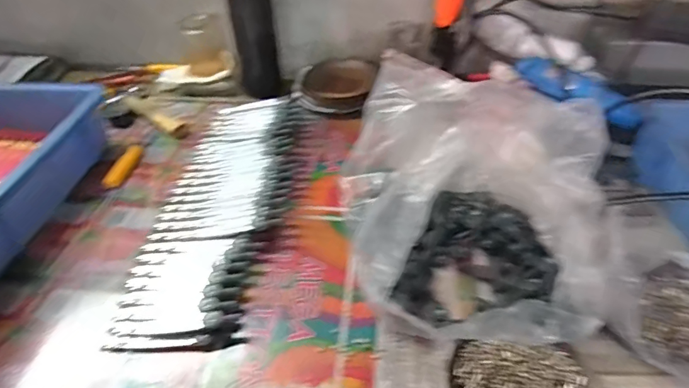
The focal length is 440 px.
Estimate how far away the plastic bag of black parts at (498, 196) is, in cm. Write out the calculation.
Opposite edges: (435, 67), (435, 338)
Actual size ~ 26.4 cm
Size in pixels = 338 - 67 = 271 px
Depth = focal length * actual size / size in pixels = 440 * 26.4 / 271 = 42.9 cm
